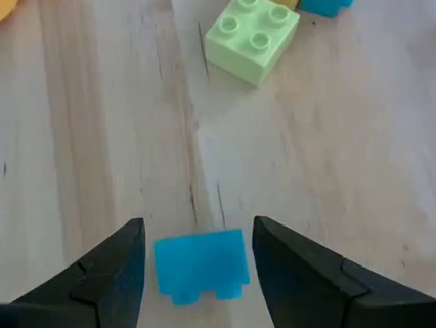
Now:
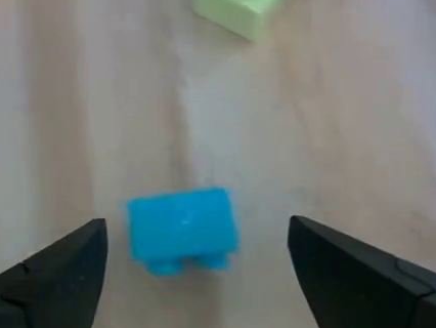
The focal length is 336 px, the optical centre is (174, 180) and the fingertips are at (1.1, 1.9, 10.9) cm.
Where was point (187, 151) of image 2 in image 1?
[202, 191]
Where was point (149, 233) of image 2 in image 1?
[173, 269]
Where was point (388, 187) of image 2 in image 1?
[380, 222]
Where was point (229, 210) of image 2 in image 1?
[244, 250]
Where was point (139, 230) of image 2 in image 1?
[163, 267]
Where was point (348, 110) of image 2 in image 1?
[344, 152]
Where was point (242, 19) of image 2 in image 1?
[249, 71]
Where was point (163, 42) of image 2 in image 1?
[177, 87]
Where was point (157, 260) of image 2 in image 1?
[181, 293]
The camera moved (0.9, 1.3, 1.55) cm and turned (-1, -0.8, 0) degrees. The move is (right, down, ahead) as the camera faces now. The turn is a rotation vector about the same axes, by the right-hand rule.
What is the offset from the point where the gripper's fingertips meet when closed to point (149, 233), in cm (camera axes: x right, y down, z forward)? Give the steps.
Match in image 1: (173, 269)
Lens distortion: small
Corrected for the turn = (173, 269) rotated by (1, 0.8, 0) degrees = (178, 263)
Shift in y = 263 - 233 = 30 px
Pixels from centre = 263 - 180 = 83 px
Depth = (focal length · move down - pixels from centre · move ahead) / shift = (336 · 1.3 - 83 · 1.55) / 30 = (436.8 - 128.65) / 30 = 308.15 / 30 = 10.3 cm
Right of the camera = (x - centre x) · depth / focal length = (149 - 174) · 10.3 / 336 = -0.8 cm
Down from the camera = (y - centre y) · depth / focal length = (233 - 180) · 10.3 / 336 = 1.6 cm
From the fingertips = (right, down, depth) - fingertips = (-0.8, 1.6, 10.3) - (1.1, 1.9, 10.9) = (-1.9, -0.3, -0.6) cm
Between the fingers? yes
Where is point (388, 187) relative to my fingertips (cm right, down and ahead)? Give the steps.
Match in image 1: (380, 222)
Lens distortion: small
Corrected for the turn = (380, 222) rotated by (1, 0.8, 0) degrees = (386, 216)
Shift in y = 216 - 187 = 29 px
Pixels from centre = 216 - 180 = 36 px
Depth = (focal length · move down - pixels from centre · move ahead) / shift = (336 · 1.3 - 36 · 1.55) / 29 = (436.8 - 55.8) / 29 = 381 / 29 = 13.1 cm
Right of the camera ≈ 8.5 cm
Down from the camera ≈ 0.2 cm
From the fingertips = (right, down, depth) - fingertips = (8.5, 0.2, 13.1) - (1.1, 1.9, 10.9) = (7.4, -1.7, 2.2) cm
Between the fingers? no
